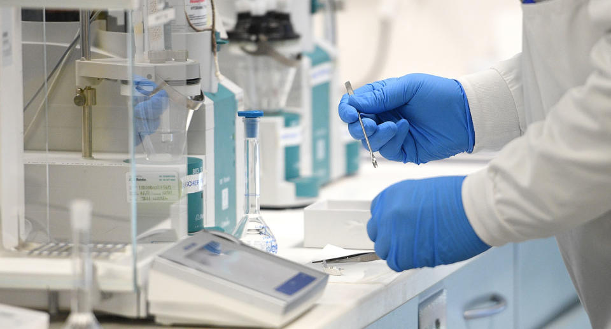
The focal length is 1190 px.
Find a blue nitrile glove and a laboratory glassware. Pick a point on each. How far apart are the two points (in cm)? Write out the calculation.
Blue nitrile glove: at (411, 118), depth ≈ 162.9 cm
Laboratory glassware: at (251, 205), depth ≈ 152.7 cm
Gap across the image ≈ 24.3 cm
Depth gap = 162.9 - 152.7 = 10.2 cm
Distance = √(gap across the image² + depth gap²) = √(24.3² + 10.2²) = 26.4 cm
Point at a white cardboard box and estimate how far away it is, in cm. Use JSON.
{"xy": [337, 224], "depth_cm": 159.4}
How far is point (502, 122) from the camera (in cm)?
159.2
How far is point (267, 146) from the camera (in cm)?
193.8
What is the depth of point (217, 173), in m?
1.60
